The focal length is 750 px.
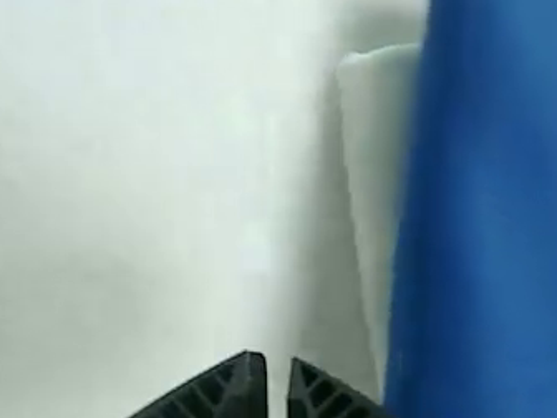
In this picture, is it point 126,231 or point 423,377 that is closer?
point 423,377

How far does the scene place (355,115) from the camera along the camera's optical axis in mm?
171

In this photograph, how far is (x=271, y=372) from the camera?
0.557 feet

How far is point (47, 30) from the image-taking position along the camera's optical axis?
0.588ft

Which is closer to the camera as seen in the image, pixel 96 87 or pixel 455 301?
pixel 455 301

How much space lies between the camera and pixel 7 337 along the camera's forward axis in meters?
0.169

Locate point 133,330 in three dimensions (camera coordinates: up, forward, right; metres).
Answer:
(-0.028, 0.170, -0.033)

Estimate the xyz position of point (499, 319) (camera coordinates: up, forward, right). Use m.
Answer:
(-0.020, 0.131, 0.039)

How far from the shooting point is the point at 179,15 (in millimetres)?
181

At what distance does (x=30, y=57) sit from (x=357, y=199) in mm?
82

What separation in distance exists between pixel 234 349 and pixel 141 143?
5.2 cm

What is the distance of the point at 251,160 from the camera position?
0.177 meters

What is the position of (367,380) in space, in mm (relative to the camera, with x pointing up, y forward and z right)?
(-40, 170, 21)

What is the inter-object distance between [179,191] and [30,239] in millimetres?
35

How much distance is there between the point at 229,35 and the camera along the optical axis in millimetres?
180

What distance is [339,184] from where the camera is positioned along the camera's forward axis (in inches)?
6.95

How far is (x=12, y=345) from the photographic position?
0.169m

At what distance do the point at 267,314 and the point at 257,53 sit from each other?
0.061 meters

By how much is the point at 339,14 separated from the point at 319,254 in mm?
57

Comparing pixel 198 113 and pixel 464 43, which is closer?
pixel 464 43

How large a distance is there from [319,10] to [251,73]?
0.022m
